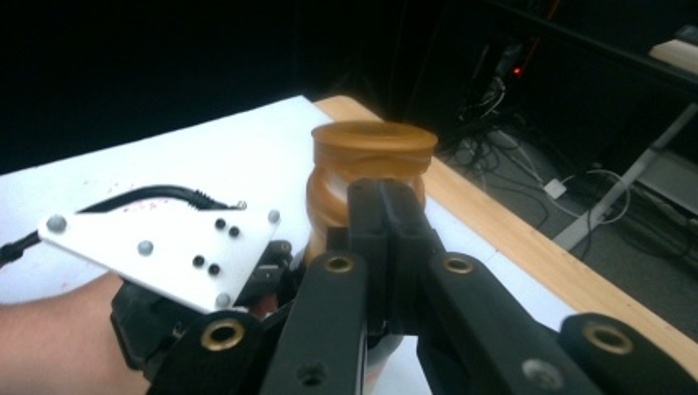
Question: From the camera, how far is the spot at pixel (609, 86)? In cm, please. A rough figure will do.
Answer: 141 centimeters

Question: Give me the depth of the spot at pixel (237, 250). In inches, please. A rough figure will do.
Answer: 6 inches

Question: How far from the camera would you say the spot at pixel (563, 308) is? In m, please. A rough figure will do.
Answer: 0.37 meters

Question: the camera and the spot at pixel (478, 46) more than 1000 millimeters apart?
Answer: yes

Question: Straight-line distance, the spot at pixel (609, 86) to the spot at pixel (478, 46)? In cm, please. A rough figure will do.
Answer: 55 centimeters

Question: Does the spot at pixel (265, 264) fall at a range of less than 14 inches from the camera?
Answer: yes

